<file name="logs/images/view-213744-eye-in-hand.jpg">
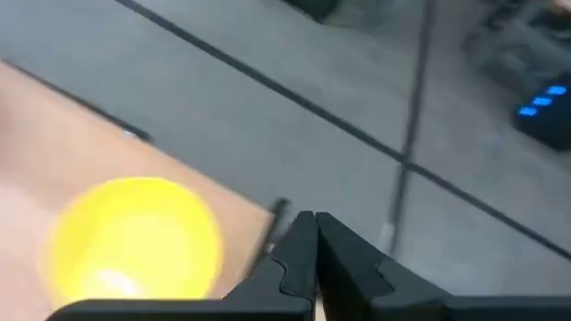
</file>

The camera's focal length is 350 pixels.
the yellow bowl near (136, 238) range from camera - 0.29 m
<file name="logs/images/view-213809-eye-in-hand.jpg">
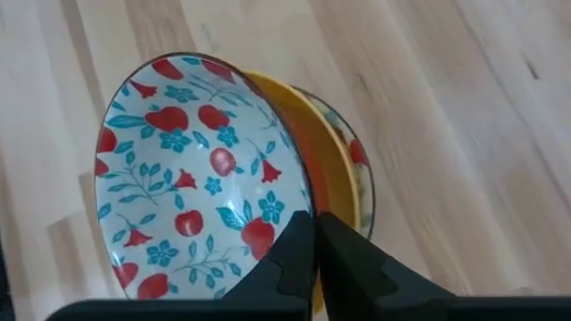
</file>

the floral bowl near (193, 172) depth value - 0.17 m
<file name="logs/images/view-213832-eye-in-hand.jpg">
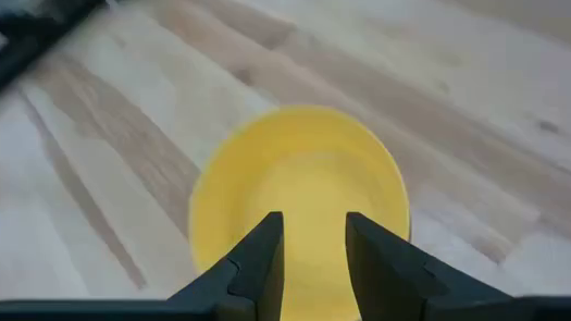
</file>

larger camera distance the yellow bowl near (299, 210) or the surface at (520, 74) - The surface at (520, 74)
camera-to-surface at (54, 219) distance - 0.33 m
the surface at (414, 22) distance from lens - 0.32 m
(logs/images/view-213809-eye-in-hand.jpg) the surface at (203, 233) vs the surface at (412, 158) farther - The surface at (412, 158)
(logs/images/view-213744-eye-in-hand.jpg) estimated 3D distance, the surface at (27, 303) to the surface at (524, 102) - 3.36 m
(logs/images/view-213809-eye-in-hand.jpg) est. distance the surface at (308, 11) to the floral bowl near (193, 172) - 0.14 m
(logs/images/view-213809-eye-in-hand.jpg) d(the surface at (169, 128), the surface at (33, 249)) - 0.22 m
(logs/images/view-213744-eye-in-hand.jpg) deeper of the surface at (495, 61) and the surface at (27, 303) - The surface at (495, 61)
